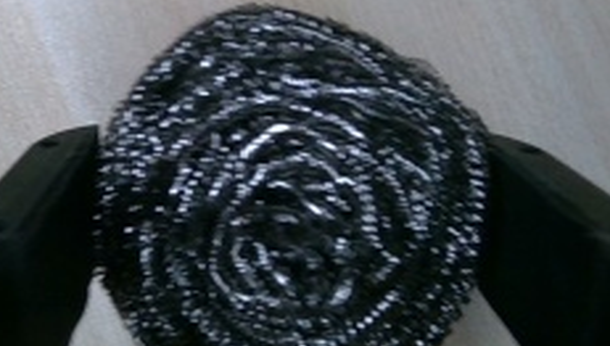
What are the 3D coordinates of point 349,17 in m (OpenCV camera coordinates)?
(0.008, -0.030, 0.110)

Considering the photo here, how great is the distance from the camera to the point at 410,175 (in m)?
0.066

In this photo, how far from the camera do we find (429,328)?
0.072m

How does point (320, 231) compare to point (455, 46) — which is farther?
point (455, 46)

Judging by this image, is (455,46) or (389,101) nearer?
(389,101)

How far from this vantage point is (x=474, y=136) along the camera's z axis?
0.244 ft

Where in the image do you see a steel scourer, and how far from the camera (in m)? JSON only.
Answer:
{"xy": [289, 207], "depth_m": 0.065}

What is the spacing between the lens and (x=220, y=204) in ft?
0.214

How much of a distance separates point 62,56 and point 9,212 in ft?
0.181

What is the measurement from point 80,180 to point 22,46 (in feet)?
0.161

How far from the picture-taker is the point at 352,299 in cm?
6.8

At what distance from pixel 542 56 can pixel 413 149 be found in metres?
0.060

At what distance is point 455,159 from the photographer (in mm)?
71

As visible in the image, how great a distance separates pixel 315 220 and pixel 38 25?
0.077 metres

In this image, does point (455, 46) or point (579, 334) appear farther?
point (455, 46)

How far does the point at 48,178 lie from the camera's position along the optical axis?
71 mm

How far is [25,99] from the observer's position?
10.9 centimetres

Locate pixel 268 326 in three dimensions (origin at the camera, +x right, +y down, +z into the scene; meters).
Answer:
(-0.005, 0.018, 0.069)
